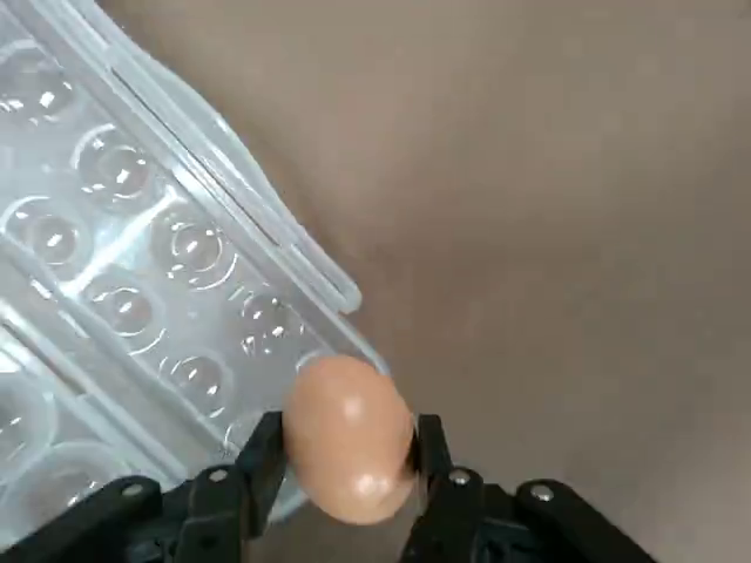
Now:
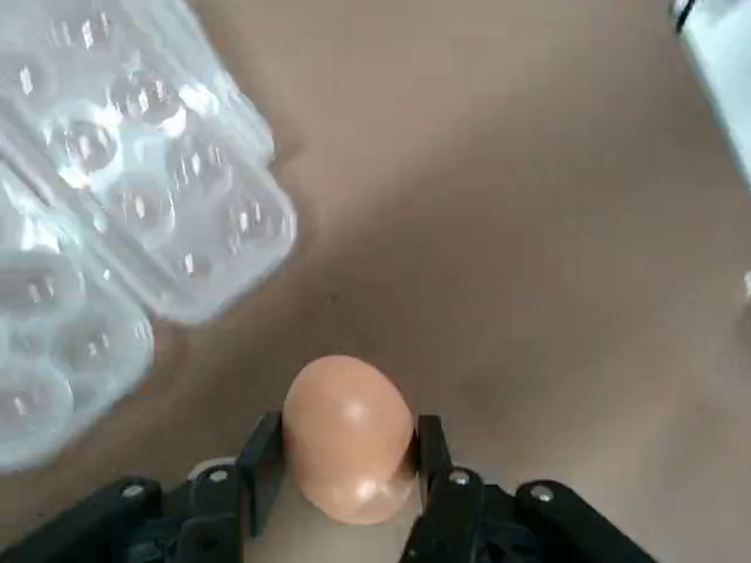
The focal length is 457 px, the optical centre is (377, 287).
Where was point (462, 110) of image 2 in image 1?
[588, 239]
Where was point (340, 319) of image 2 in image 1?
hidden
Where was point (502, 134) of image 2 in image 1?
[639, 260]
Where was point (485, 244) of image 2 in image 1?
[626, 395]
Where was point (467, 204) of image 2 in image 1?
[601, 350]
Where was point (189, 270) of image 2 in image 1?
hidden
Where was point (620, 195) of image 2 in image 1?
out of view
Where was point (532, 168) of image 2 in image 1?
[679, 297]
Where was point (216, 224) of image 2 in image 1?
hidden
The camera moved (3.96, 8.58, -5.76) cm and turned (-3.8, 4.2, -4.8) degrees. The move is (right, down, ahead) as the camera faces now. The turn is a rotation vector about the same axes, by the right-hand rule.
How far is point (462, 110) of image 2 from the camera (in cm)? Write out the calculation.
Match in image 1: (588, 239)
Lens distortion: small
With the camera's turn undone = (588, 239) rotated by (3.8, -4.2, 4.8) degrees = (555, 226)
Parallax in y = 226 - 110 = 116 px
Pixels from centre = 226 - 287 = -61 px
Depth = (focal length * move down - pixels from centre * move ahead) / parallax = (457 * 8.58 - (-61) * (-5.76)) / 116 = (3921.06 - 351.36) / 116 = 3569.7 / 116 = 30.8 cm
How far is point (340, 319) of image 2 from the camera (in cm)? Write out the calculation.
Match in image 1: hidden, so can't triangulate
Estimated depth ≈ 32.2 cm
